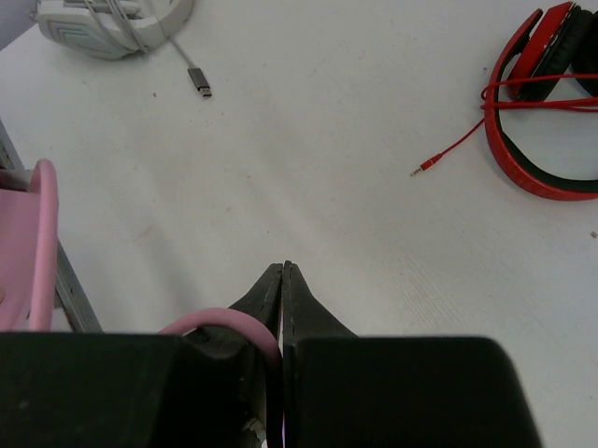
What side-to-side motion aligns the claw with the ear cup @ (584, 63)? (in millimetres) right 255 mm
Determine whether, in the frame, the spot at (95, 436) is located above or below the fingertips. below
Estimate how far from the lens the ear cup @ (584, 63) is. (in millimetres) 319 mm
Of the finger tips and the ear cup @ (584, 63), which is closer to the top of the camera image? the ear cup @ (584, 63)
